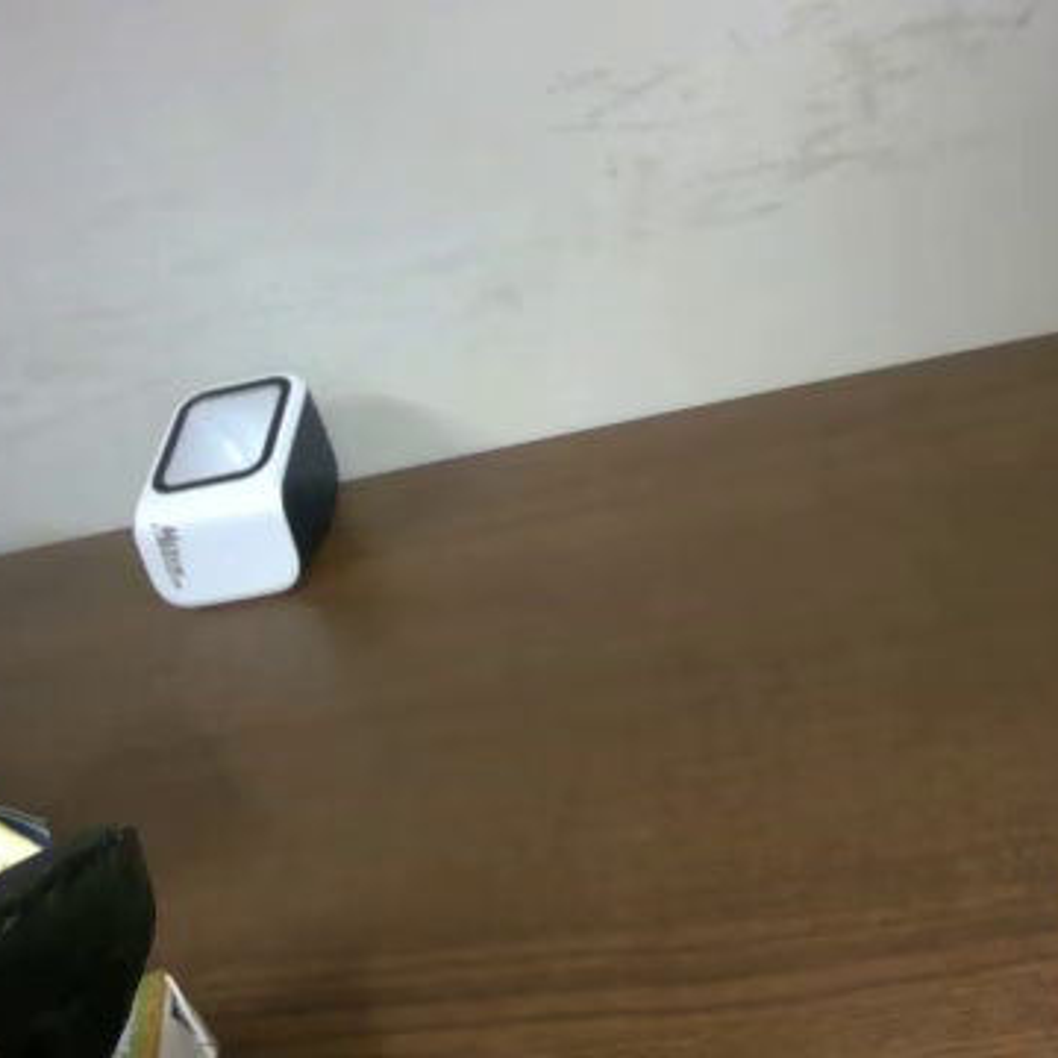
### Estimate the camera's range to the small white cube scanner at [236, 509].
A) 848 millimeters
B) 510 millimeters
B)

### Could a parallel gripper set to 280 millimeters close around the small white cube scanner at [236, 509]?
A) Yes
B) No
A)

